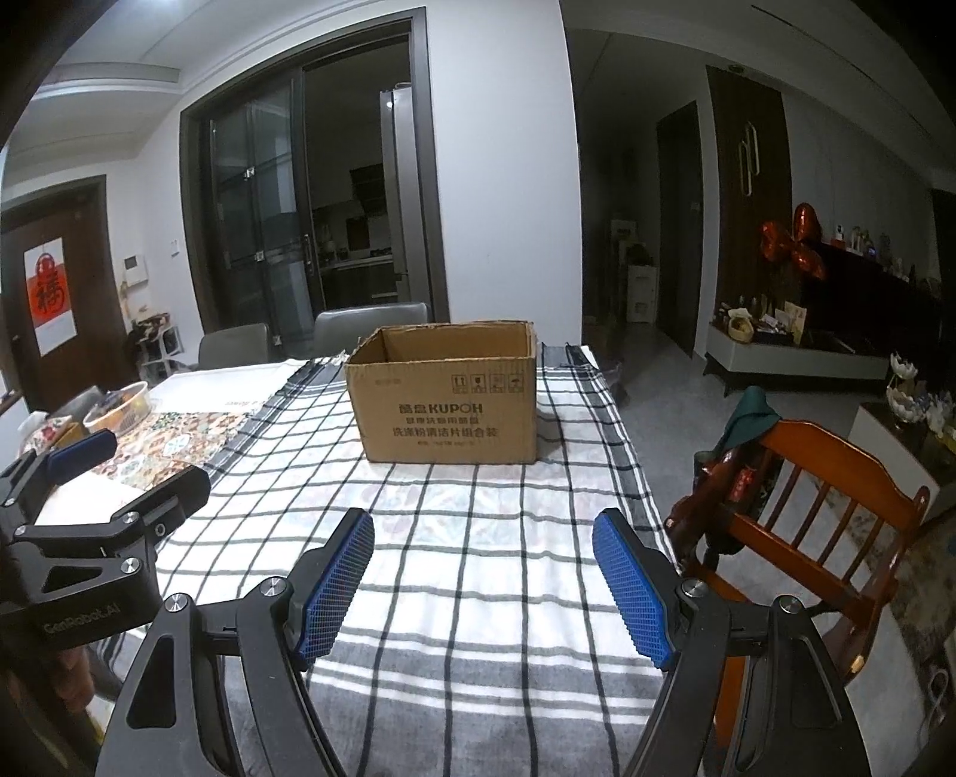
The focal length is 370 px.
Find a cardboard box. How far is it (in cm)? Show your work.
Location: (436, 392)
Edges: (349, 392), (535, 392)
Span in pixels = 535 - 349 = 186 px
Real span ~ 22.8 cm
Depth = focal length * real span / span in pixels = 370 * 22.8 / 186 = 45.4 cm
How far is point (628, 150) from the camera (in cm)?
277.6
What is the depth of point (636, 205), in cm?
305.0
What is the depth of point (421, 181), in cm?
134.4
